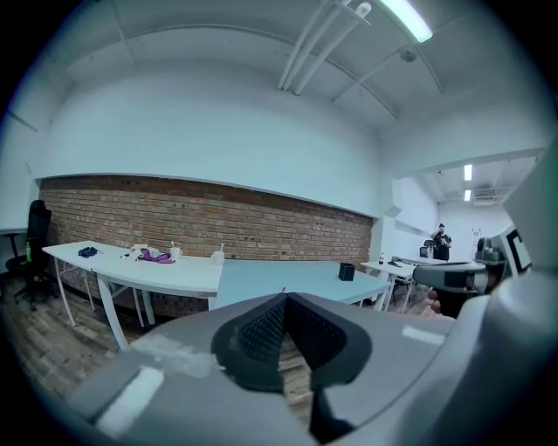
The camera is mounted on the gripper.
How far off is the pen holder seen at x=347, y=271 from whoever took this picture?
approximately 82.9 centimeters
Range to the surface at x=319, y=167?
approximately 130.5 centimeters
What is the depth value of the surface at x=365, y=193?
approximately 157.2 centimeters
